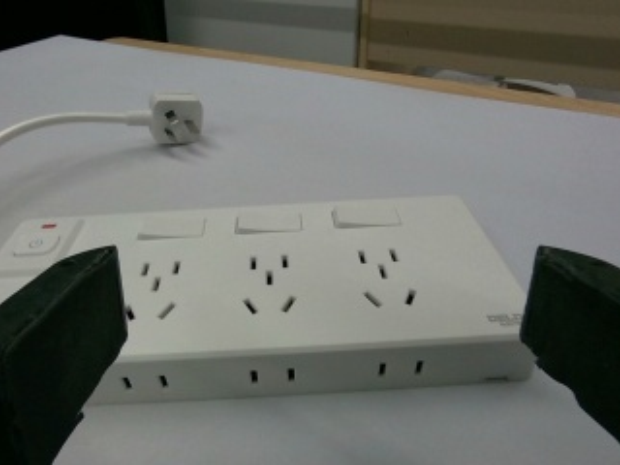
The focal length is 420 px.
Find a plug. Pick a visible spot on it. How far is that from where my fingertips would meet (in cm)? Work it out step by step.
Where the fingertips would meet: at (317, 264), depth ≈ 11.2 cm
Plug: at (175, 124), depth ≈ 29.9 cm
Forward = object depth - fingertip depth = 29.9 - 11.2 = 18.7 cm
Right of the fingertips ≈ -8.6 cm
Down from the fingertips ≈ -8.6 cm
Straight-line distance = √(forward² + right² + down²) = √(18.7² + (-8.6)² + (-8.6)²) = 22.3 cm
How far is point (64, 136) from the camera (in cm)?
33.6
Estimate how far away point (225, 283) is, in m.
0.162
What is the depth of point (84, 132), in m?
0.340
